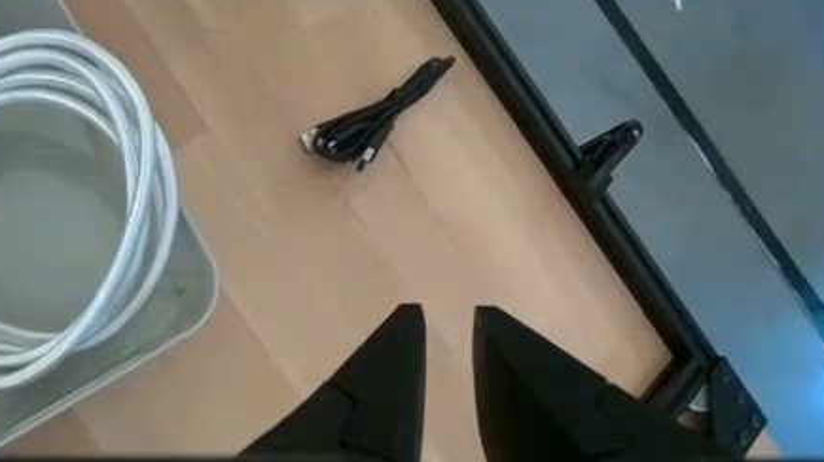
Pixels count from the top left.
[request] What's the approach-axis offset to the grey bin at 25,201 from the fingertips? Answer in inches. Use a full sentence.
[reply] The forward distance from the fingertips along the approach axis to the grey bin at 25,201 is 7.8 inches.
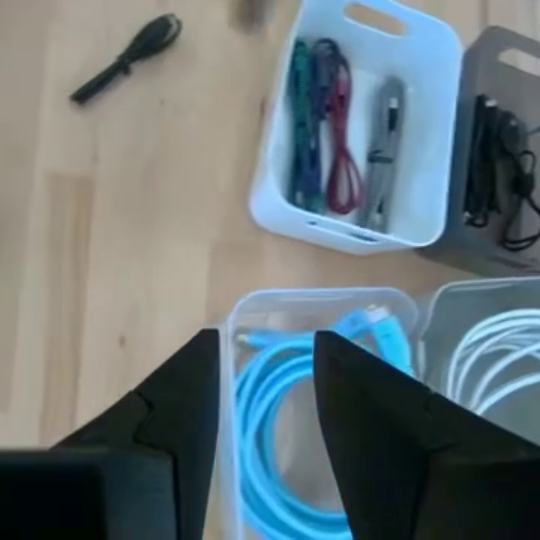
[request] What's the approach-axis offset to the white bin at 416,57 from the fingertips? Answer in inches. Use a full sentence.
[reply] The forward distance from the fingertips along the approach axis to the white bin at 416,57 is 14.4 inches.
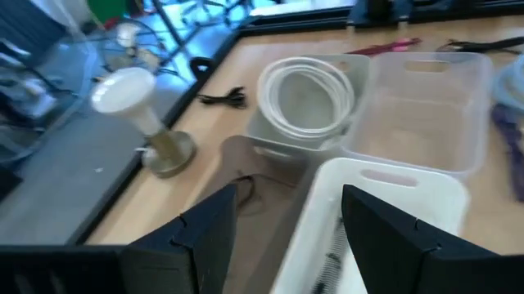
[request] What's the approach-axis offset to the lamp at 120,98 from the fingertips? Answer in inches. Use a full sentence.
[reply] The forward distance from the fingertips along the approach axis to the lamp at 120,98 is 11.0 inches.
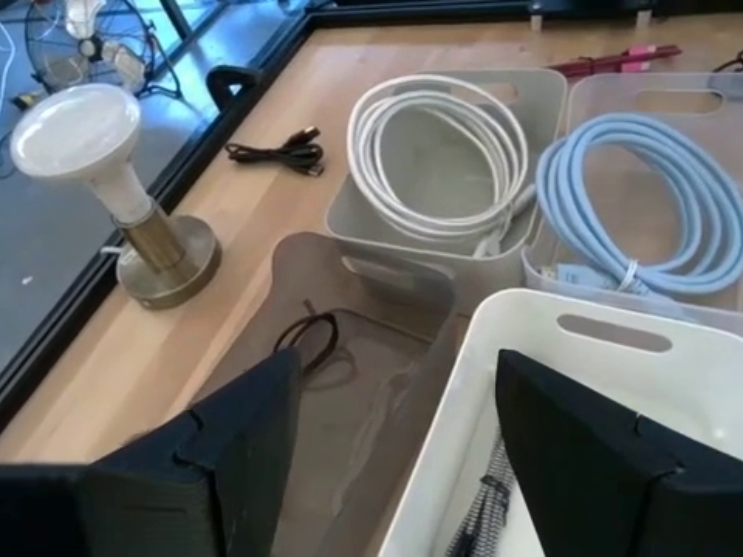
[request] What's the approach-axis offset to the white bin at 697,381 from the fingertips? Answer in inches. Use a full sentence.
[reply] The forward distance from the fingertips along the approach axis to the white bin at 697,381 is 5.2 inches.
